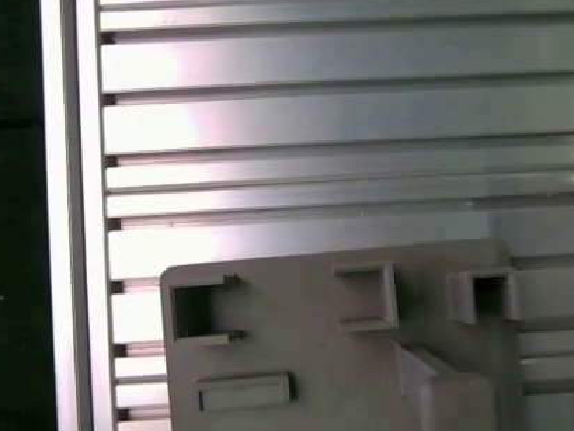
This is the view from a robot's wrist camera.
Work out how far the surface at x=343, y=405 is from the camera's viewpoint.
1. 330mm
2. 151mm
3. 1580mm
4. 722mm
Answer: 1
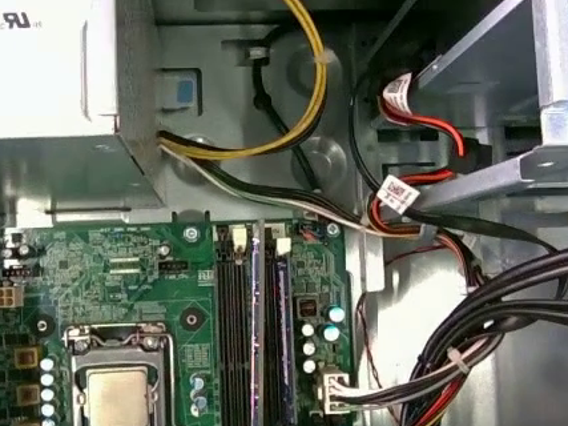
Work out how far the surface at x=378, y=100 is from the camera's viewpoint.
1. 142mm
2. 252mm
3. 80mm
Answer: 2
